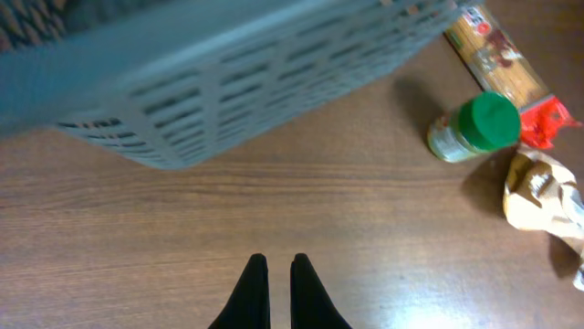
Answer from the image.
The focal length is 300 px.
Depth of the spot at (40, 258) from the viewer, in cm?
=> 28.5
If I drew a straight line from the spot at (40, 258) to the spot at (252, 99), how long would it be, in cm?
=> 27.6
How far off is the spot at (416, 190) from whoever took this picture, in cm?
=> 38.7
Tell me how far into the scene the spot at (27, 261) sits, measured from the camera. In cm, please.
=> 28.2
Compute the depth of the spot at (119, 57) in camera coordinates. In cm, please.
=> 6.9
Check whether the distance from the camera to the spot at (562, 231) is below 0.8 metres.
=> Yes.
